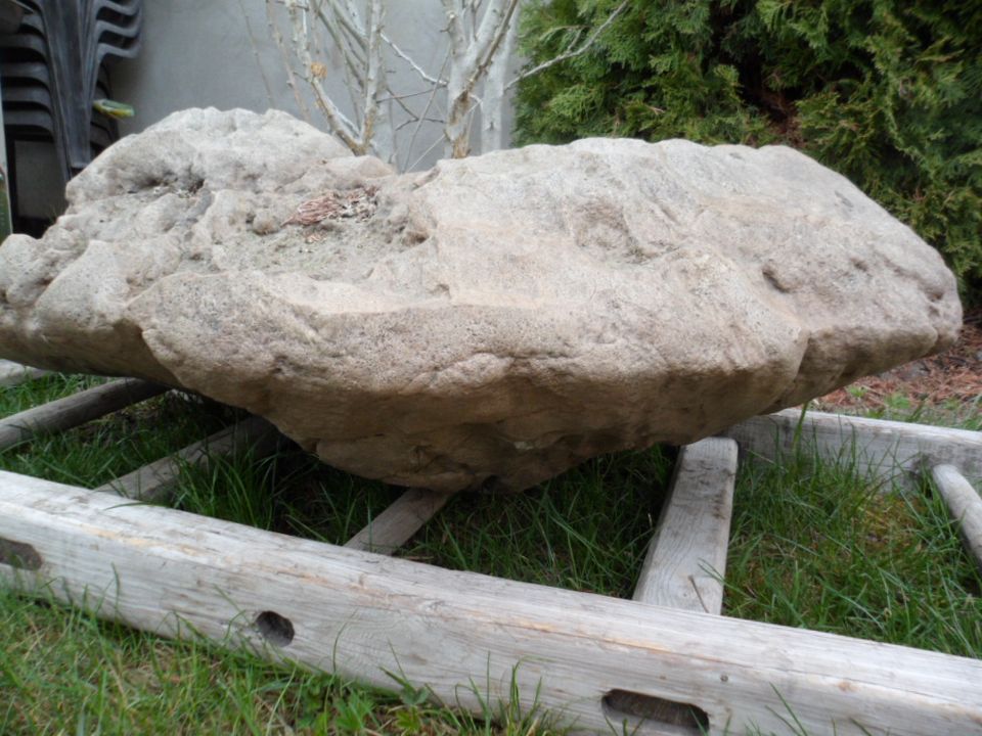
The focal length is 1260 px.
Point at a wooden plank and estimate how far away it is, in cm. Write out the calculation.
Pixel: (194, 454)
Endpoints: (96, 489), (272, 427)
Size in the image = sqrt((272 - 96)^2 + (489 - 427)^2) = 187 px
Physical size ≈ 20.0 cm
Distance = focal length * physical size / size in the image = 1260 * 20.0 / 187 = 134.8 cm
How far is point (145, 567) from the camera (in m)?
1.157
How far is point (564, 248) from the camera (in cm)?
110.7
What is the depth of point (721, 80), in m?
1.838
